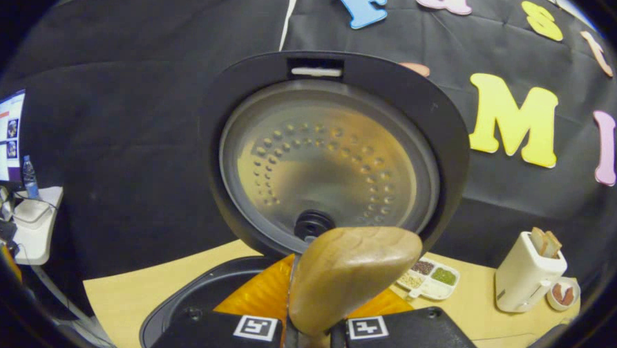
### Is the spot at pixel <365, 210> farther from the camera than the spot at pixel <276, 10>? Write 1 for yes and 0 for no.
0

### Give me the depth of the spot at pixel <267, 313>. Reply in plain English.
Approximately 0.081 meters.

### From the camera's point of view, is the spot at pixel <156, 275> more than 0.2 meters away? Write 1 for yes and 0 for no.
1

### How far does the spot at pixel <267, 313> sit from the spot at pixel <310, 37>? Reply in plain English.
The distance is about 1.068 meters.

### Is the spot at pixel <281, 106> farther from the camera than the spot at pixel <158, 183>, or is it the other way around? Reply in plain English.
My answer is the spot at pixel <158, 183>.

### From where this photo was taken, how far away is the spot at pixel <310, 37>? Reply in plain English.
About 0.827 meters.

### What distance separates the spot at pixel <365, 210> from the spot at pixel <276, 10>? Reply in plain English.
Close to 1.070 meters.

